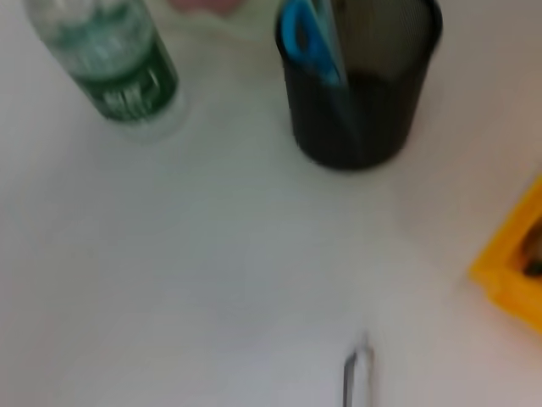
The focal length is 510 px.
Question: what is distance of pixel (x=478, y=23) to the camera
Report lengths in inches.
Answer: around 14.5 inches

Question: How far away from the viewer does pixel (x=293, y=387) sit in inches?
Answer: around 11.4 inches

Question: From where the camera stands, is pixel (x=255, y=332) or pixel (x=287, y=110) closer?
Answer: pixel (x=255, y=332)

